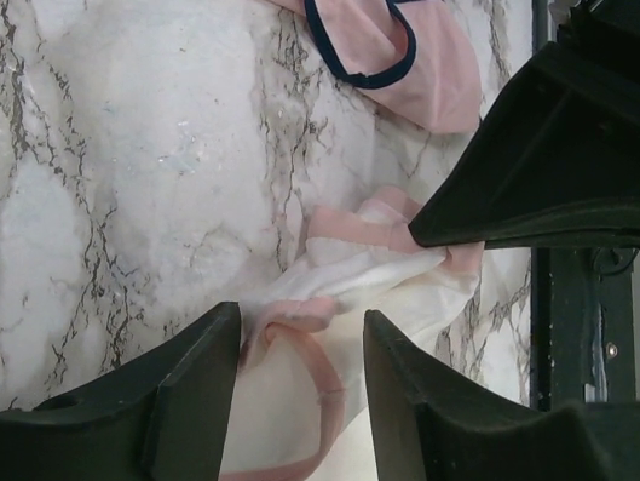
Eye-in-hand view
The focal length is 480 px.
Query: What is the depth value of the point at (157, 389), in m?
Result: Approximately 0.081 m
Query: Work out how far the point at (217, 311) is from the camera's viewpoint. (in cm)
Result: Approximately 13.6 cm
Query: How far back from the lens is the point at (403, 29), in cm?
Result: Approximately 25.4 cm
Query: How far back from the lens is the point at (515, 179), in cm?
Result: Approximately 17.6 cm
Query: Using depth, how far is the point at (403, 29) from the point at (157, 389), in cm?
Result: Approximately 23.2 cm
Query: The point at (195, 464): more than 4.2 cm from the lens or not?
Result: Yep
